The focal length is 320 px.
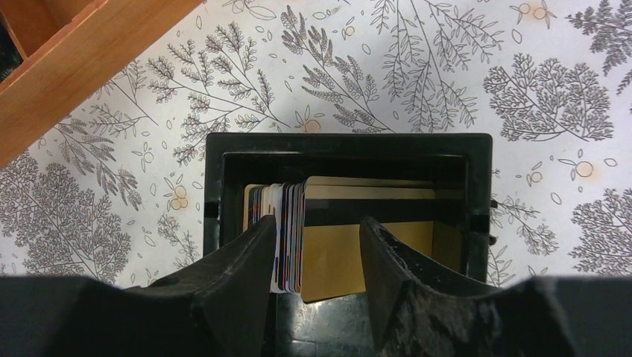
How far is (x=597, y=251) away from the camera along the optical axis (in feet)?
0.60

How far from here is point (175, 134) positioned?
23.3cm

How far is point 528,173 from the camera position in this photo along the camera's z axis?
0.19 m

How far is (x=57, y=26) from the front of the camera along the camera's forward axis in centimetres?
24.5

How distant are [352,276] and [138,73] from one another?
21.3 cm

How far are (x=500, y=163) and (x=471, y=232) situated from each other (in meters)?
0.09

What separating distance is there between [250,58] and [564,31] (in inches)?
7.64

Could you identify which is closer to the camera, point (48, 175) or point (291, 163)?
point (291, 163)

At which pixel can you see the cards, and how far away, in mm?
(287,223), 153 mm

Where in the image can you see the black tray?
[342,143]

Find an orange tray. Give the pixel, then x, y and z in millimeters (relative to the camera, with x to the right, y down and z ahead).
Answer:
(59, 74), at (-173, -73, 213)

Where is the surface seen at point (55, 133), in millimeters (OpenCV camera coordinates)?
(-209, -39, 253)

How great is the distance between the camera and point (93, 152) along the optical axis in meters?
0.25

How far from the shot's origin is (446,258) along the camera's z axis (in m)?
0.14

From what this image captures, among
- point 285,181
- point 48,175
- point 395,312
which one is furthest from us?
point 48,175

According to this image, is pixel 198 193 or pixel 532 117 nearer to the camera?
pixel 532 117

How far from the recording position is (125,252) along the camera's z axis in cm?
24.2

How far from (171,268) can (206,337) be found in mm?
199

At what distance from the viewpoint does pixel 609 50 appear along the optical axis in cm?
18.2

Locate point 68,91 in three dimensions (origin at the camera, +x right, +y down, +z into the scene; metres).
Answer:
(-0.181, -0.066, 0.231)
